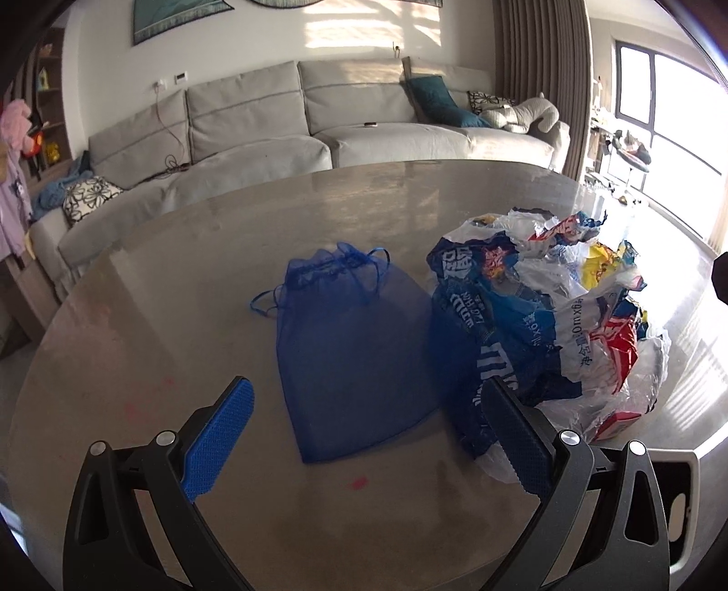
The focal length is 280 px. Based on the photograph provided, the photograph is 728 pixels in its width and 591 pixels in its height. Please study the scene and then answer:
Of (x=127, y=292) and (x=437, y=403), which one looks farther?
(x=127, y=292)

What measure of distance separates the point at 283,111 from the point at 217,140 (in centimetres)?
42.7

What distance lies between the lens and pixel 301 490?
13.1 cm

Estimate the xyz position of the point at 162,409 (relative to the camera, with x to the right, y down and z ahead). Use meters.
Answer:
(-0.159, 0.082, 0.166)

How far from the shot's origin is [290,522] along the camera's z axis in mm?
116

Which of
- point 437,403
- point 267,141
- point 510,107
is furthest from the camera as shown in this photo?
point 510,107

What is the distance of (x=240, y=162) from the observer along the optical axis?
989 mm

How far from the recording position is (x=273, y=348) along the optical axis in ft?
0.694

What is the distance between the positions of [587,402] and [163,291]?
40.4cm

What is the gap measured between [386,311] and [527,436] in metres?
0.172

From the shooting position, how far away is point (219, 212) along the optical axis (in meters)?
0.458

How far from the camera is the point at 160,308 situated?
258mm

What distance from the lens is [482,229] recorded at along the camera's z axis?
18.8 cm

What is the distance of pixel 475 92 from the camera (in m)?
1.550

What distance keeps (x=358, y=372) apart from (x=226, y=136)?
1.699m

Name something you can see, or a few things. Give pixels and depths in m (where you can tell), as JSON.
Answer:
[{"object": "mesh bag", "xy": [351, 346]}, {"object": "bench", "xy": [228, 237], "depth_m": 0.368}]

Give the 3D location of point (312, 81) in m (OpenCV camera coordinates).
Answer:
(-0.332, -1.408, 1.328)
